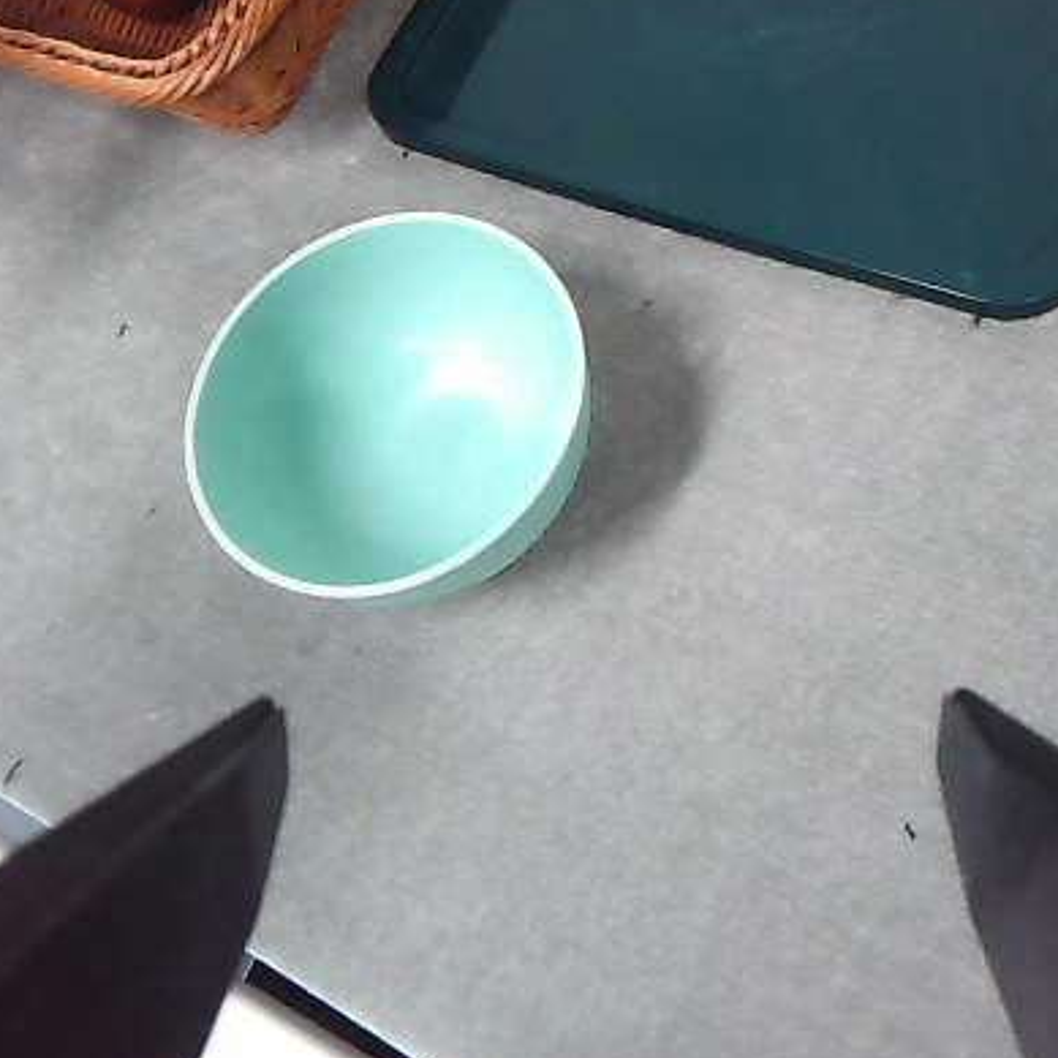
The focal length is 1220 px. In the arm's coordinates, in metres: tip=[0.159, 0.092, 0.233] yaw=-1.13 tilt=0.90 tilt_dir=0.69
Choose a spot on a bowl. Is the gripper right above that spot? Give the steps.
Bowl: at (387, 414)
Going straight down, the gripper lands at: (862, 952)
Gap right in the picture ~ -0.132 m
Gap up in the picture ~ 0.158 m
Picture right, in the arm's axes = (cos(yaw), sin(yaw)) = (cos(-1.13), sin(-1.13)) = (0.427, -0.904)
Picture up, in the arm's axes = (-sin(yaw), cos(yaw)) = (0.904, 0.427)
Move = gap right * picture right + gap up * picture up = -0.132 * (0.427, -0.904) + 0.158 * (0.904, 0.427) = (0.086, 0.187) m
Target = tip + move = (0.159, 0.092) + (0.086, 0.187) = (0.245, 0.279) m
Distance to move = sqrt(0.086**2 + 0.187**2) = 0.206 m
Lined up (within 0.02 m)? 0.206 >= 0.02, so no
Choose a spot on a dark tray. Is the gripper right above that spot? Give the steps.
Dark tray: at (877, 69)
Going straight down, the gripper lands at: (862, 952)
Gap right in the picture ~ 0.031 m
Gap up in the picture ~ 0.270 m
Picture right, in the arm's axes = (cos(yaw), sin(yaw)) = (cos(-1.13), sin(-1.13)) = (0.427, -0.904)
Picture up, in the arm's axes = (-sin(yaw), cos(yaw)) = (0.904, 0.427)
Move = gap right * picture right + gap up * picture up = 0.031 * (0.427, -0.904) + 0.270 * (0.904, 0.427) = (0.257, 0.087) m
Target = tip + move = (0.159, 0.092) + (0.257, 0.087) = (0.416, 0.179) m
Distance to move = sqrt(0.257**2 + 0.087**2) = 0.271 m
Lined up (within 0.02 m)? 0.271 >= 0.02, so no
